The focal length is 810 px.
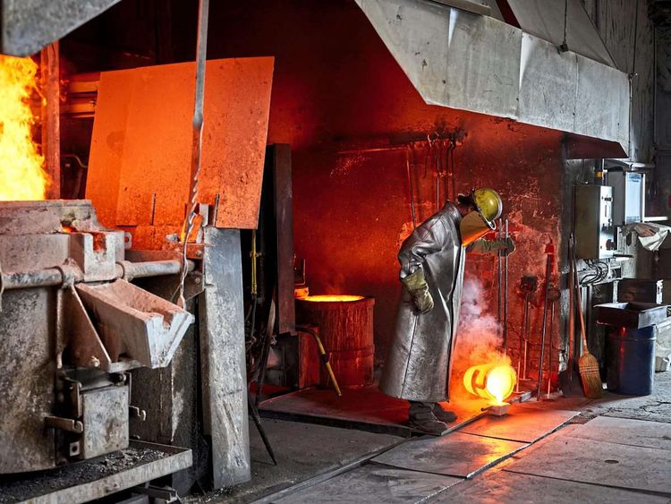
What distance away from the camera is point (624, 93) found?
8203 millimetres

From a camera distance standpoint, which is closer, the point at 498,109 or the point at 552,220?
the point at 498,109

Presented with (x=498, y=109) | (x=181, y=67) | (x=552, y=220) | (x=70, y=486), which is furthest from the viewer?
(x=552, y=220)

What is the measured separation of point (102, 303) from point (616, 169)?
22.2 ft

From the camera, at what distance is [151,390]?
476 centimetres

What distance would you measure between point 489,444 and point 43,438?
147 inches

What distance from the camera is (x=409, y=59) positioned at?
5137mm

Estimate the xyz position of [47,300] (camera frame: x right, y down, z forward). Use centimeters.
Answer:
(-128, 21, 358)

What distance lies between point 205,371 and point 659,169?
7.85 meters

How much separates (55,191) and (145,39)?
11.1 feet

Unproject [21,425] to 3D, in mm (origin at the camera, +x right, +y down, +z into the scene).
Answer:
(-1361, 751, 3494)

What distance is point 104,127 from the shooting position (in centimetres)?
516

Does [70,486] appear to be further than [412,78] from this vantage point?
No

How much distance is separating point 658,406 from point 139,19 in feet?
20.0

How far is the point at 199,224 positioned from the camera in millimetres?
4691

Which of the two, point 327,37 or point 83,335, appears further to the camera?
point 327,37

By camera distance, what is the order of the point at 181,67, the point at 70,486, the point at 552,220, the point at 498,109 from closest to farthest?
the point at 70,486 < the point at 181,67 < the point at 498,109 < the point at 552,220

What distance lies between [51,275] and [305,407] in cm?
403

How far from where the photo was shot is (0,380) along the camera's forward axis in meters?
3.46

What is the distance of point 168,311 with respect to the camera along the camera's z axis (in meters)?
3.54

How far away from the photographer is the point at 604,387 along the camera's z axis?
8500 millimetres

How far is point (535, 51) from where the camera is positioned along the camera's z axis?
6.60 meters

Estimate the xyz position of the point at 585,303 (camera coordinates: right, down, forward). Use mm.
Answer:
(2642, 548, 8531)
